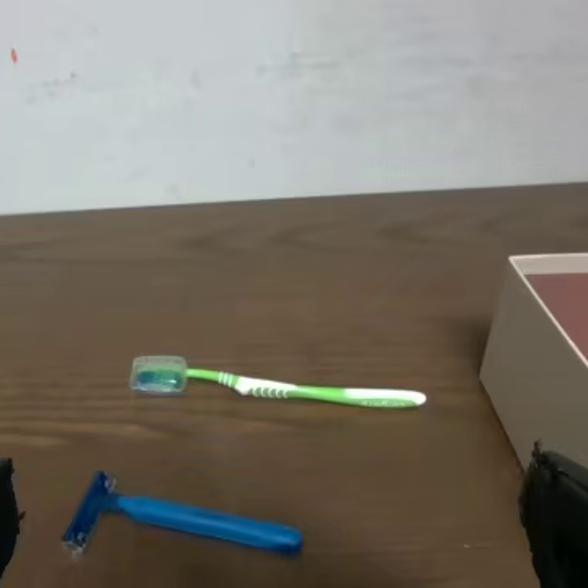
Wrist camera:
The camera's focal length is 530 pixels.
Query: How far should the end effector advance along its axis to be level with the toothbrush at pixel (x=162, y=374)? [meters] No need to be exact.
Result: About 0.22 meters
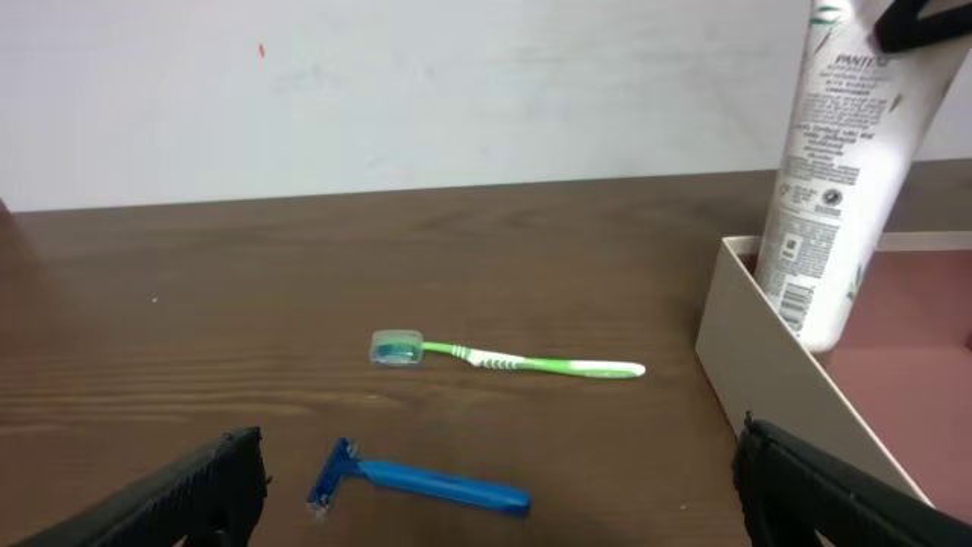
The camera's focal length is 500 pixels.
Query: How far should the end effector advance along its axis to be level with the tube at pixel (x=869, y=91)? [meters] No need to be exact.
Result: About 0.16 meters
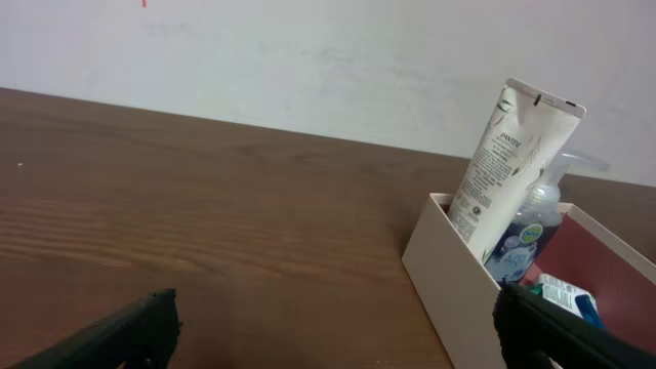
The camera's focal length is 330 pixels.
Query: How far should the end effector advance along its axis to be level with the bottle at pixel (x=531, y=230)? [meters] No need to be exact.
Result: About 0.19 meters
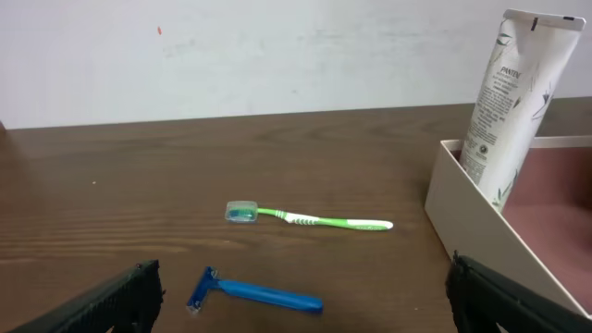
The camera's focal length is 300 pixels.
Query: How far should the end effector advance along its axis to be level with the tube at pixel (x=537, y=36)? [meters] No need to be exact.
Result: About 0.16 meters
